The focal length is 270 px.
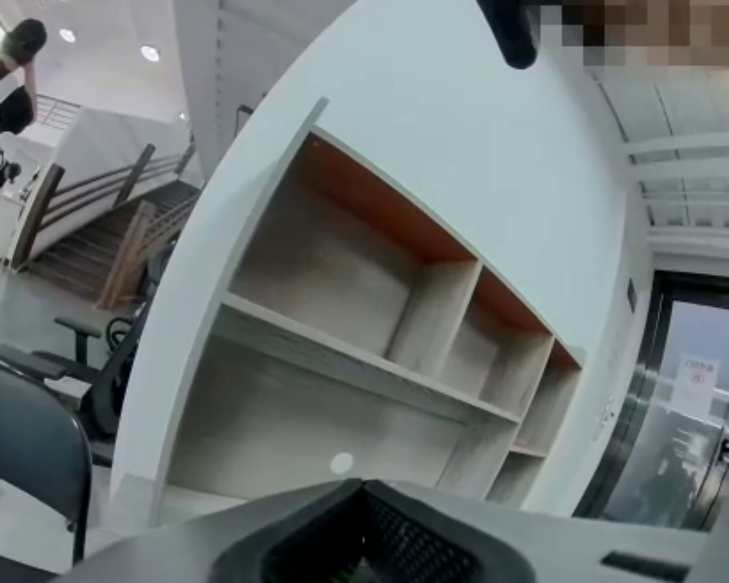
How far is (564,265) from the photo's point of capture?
2.657ft

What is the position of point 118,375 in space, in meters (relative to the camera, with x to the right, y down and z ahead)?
(-0.914, 0.262, 0.748)

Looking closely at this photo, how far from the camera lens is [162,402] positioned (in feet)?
1.054

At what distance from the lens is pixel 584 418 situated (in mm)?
1115

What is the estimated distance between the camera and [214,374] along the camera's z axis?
36.4 centimetres

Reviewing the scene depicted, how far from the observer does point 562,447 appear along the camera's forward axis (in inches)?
39.63

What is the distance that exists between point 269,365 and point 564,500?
82.18 inches

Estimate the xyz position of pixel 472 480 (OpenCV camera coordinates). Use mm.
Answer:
(260, 434, 501)

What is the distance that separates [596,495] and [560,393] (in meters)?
1.793

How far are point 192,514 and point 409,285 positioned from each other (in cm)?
55.1

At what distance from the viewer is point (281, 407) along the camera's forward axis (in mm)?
409

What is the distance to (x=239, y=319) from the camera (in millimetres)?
367

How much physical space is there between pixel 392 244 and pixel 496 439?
488 millimetres

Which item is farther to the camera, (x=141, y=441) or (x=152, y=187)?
(x=152, y=187)

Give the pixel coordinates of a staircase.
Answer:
(98, 237)

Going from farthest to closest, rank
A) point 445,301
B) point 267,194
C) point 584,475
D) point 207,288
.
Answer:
1. point 584,475
2. point 445,301
3. point 207,288
4. point 267,194

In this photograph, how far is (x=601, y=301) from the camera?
1.005m

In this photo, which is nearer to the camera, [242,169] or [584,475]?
[242,169]
